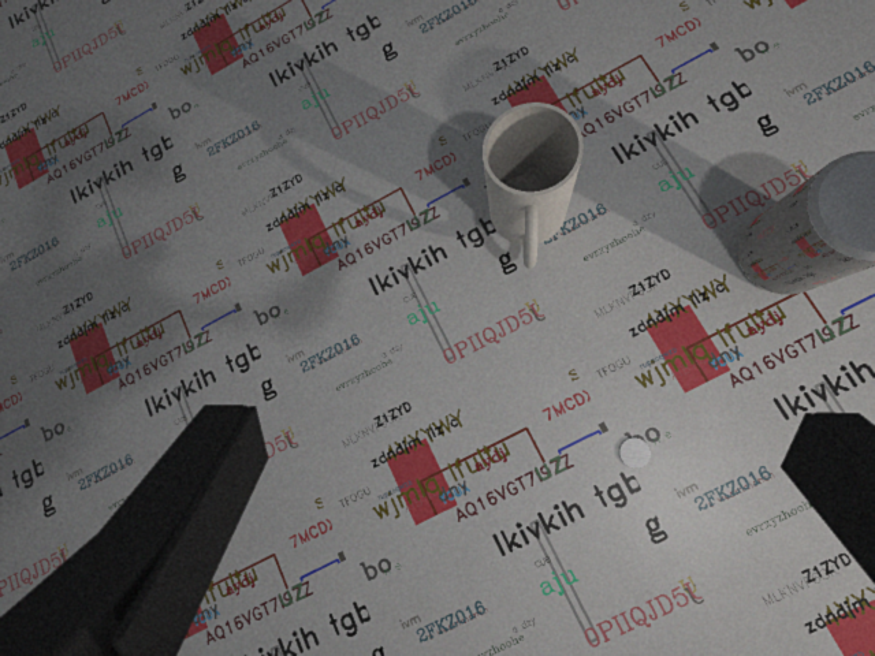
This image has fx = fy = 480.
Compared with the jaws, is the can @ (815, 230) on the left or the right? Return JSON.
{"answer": "right"}
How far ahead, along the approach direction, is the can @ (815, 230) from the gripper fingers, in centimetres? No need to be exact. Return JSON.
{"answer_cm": 24}
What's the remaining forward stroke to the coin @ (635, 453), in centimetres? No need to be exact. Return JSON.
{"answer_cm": 24}
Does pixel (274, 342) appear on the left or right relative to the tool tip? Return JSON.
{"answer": "left"}
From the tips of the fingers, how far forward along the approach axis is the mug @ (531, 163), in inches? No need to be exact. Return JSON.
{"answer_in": 15}
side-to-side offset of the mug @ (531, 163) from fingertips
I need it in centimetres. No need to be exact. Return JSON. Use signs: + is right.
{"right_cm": 6}
